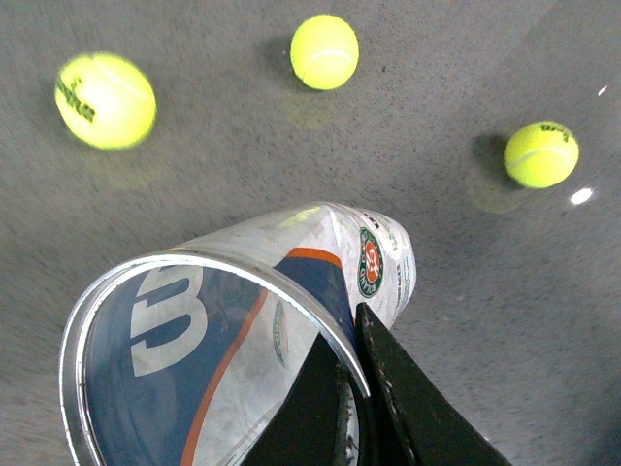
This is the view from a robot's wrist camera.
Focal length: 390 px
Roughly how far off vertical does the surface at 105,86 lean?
71°.
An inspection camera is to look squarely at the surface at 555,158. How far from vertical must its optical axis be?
58°.
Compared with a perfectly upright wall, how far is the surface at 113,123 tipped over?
31°.
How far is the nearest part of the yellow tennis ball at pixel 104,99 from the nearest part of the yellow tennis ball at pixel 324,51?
0.134 m.
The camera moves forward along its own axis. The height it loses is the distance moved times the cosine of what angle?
27°.
